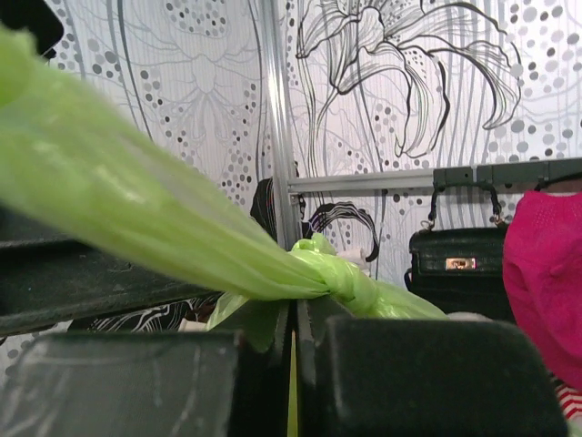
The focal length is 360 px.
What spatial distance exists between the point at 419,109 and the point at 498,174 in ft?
0.595

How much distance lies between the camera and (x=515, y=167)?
0.499 meters

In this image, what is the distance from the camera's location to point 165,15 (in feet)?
2.111

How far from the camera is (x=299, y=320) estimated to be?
0.085 meters

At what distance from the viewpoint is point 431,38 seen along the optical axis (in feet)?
1.903

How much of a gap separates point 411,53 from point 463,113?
142 mm

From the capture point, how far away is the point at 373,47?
65.4 cm

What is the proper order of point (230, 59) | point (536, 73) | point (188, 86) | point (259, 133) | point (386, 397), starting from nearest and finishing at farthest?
point (386, 397)
point (536, 73)
point (188, 86)
point (230, 59)
point (259, 133)

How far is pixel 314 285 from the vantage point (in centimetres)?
10.4

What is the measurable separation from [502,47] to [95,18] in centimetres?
63.5

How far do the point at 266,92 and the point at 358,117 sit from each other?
24.6 cm

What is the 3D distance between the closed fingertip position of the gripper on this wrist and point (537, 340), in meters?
0.435

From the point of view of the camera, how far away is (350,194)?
2.471ft

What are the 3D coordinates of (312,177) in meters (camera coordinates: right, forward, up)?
(0.045, 0.803, 0.103)

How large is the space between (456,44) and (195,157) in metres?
0.505

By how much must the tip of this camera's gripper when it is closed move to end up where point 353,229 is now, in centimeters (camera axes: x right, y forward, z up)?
(13.1, 61.5, 0.5)

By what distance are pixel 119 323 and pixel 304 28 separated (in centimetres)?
69.6

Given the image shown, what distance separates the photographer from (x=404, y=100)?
0.632 meters

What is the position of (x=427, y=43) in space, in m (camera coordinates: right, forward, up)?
(0.227, 0.586, 0.302)

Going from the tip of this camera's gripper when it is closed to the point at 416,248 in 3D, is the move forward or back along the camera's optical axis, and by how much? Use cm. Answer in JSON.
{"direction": "forward", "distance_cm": 43.3}

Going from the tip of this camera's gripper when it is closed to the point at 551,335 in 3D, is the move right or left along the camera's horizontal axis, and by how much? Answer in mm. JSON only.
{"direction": "right", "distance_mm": 296}

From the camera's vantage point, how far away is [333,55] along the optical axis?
0.718m

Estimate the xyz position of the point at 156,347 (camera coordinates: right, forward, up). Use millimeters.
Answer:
(-13, 34, -12)

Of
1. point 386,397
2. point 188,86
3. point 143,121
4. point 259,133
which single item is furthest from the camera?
point 259,133

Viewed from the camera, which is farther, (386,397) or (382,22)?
(382,22)

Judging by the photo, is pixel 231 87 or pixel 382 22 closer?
pixel 382 22

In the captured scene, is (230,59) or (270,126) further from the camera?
(270,126)
